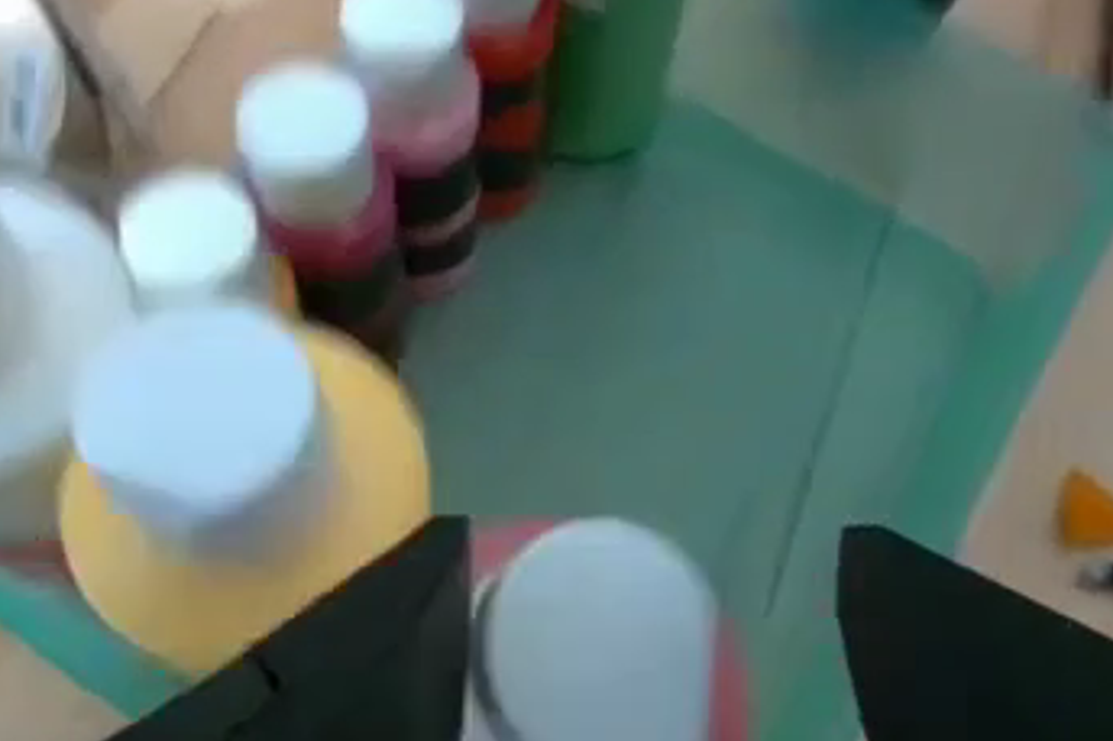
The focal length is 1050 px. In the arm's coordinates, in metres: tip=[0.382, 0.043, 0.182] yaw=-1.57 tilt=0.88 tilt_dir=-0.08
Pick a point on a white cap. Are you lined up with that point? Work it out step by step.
White cap: at (603, 645)
Spot straight below the gripper: (659, 564)
Gap right in the image ≈ -0.006 m
Gap up in the image ≈ -0.009 m
Image right, in the arm's axes = (cos(yaw), sin(yaw)) = (cos(-1.57), sin(-1.57)) = (0.001, -1.000)
Image up, in the arm's axes = (-sin(yaw), cos(yaw)) = (1.000, 0.001)
Move = gap right · image right + gap up · image up = -0.006 · (0.001, -1.000) + (-0.009) · (1.000, 0.001) = (-0.009, 0.006) m
New position = tip + move = (0.382, 0.043) + (-0.009, 0.006) = (0.373, 0.049) m
Distance to move = √((-0.009)² + 0.006²) = 0.011 m
Lined up (within 0.02 m)? 0.011 < 0.02, so yes
